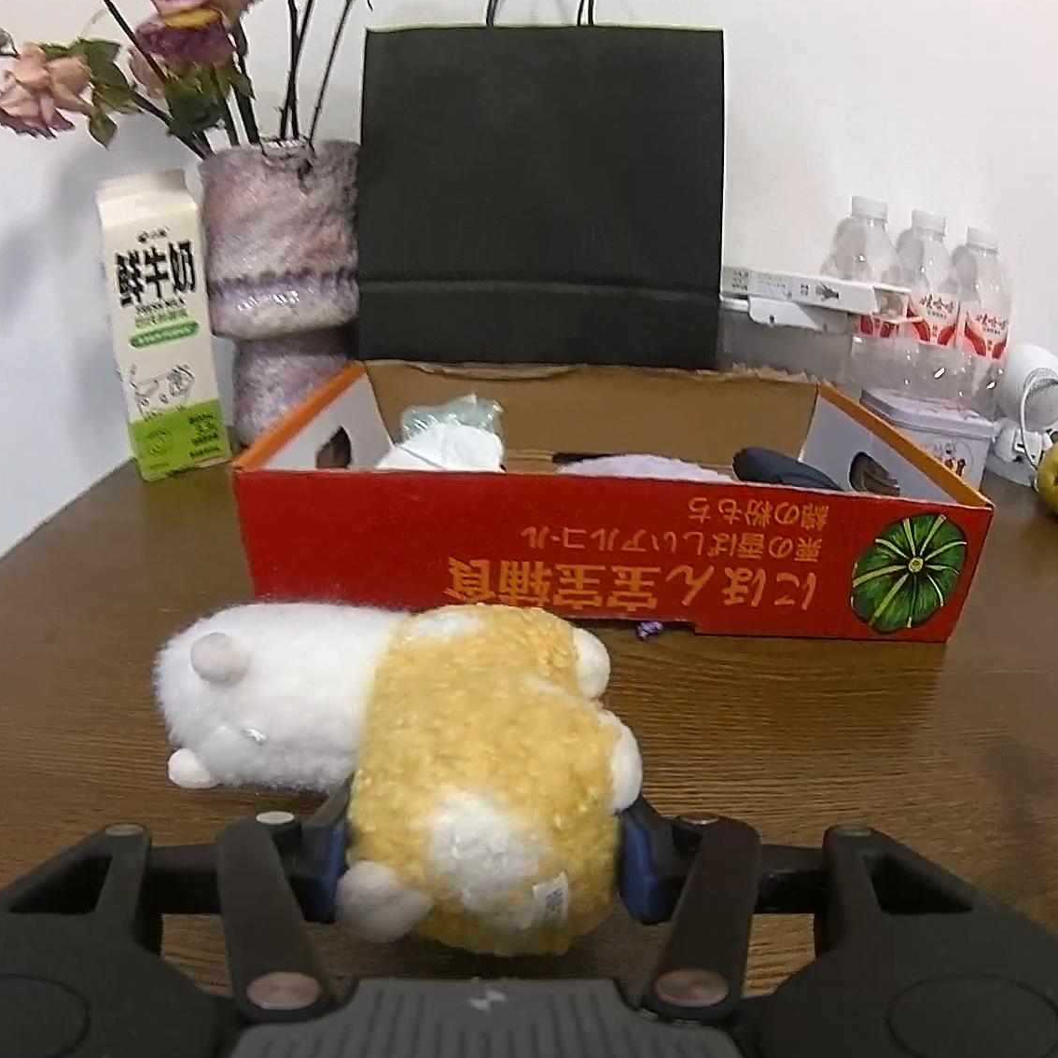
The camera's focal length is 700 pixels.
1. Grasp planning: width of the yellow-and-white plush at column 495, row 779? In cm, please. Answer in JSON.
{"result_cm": 5.2}
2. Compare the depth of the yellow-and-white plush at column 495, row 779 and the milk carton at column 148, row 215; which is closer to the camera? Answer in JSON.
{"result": "yellow-and-white plush"}
